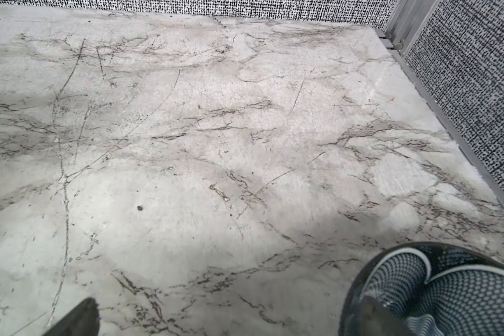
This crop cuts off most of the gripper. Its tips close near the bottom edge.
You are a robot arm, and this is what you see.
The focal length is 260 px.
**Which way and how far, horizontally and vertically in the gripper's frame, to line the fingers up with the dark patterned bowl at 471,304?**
right 4.7 inches; down 1.1 inches

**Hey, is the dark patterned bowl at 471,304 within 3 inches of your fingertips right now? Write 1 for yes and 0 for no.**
0

